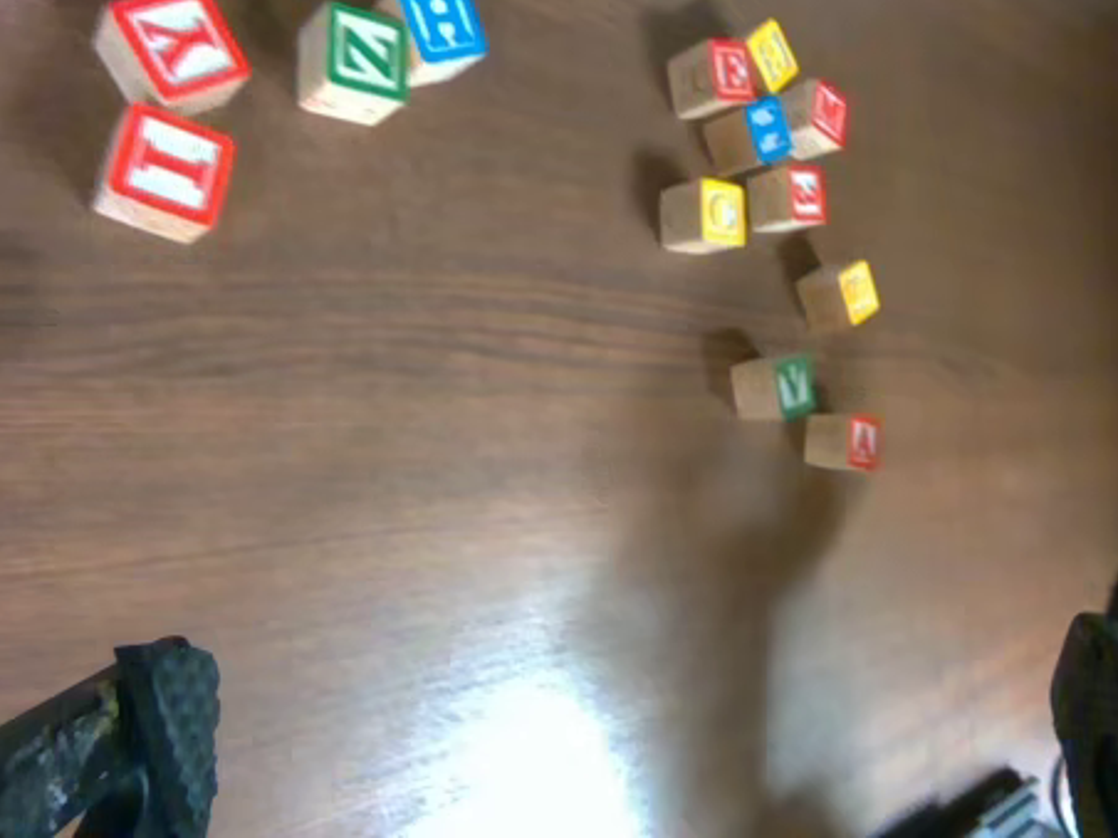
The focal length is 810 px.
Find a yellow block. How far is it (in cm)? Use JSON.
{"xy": [770, 48], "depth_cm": 42.6}
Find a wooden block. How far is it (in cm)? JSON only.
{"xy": [171, 156], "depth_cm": 24.4}
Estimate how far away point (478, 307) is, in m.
0.346
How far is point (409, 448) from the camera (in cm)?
32.4
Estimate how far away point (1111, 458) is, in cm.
79.7
